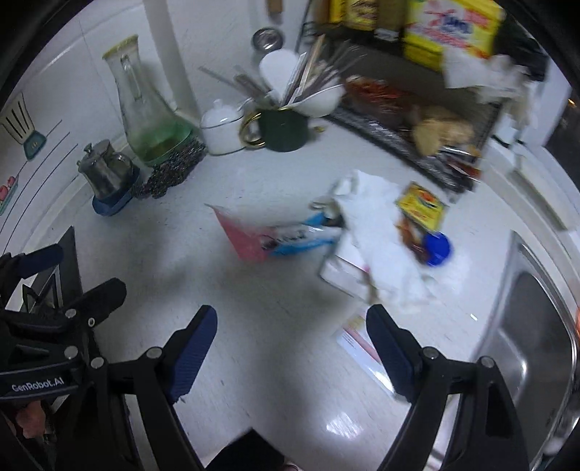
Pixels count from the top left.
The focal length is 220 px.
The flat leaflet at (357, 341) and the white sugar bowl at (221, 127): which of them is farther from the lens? the white sugar bowl
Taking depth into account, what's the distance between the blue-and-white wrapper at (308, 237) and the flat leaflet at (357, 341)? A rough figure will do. 12 centimeters
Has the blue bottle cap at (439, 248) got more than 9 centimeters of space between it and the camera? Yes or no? yes
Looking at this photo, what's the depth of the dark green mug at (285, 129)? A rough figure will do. 30 centimeters
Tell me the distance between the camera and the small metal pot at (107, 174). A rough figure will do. 26 centimeters
